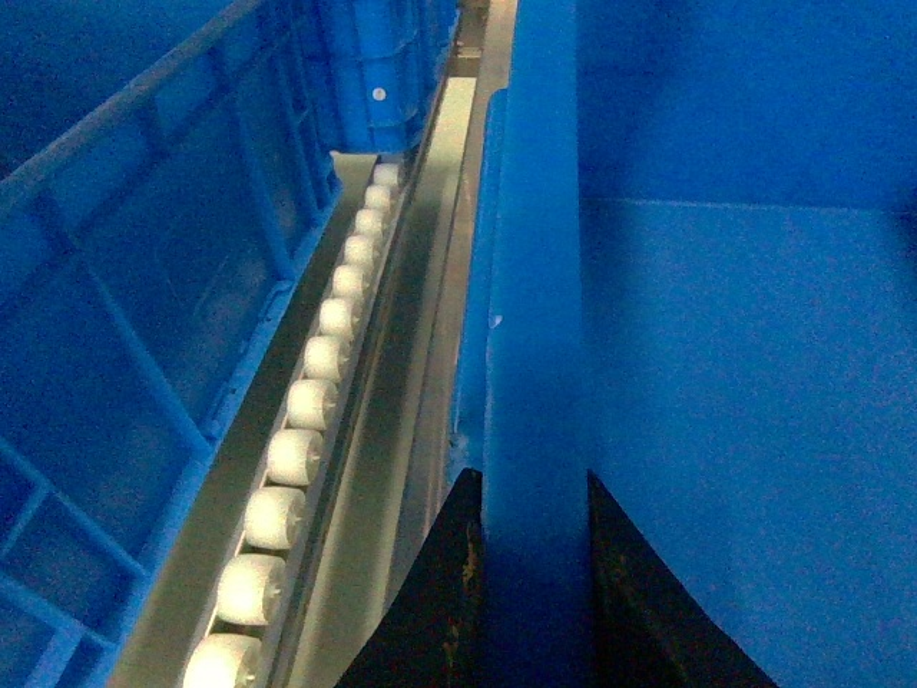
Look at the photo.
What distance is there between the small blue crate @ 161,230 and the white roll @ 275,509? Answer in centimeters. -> 14.4 centimeters
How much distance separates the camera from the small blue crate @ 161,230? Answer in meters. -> 0.256 meters
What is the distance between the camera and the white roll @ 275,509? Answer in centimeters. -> 29.3 centimeters
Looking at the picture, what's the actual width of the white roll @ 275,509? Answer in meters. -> 0.027 meters
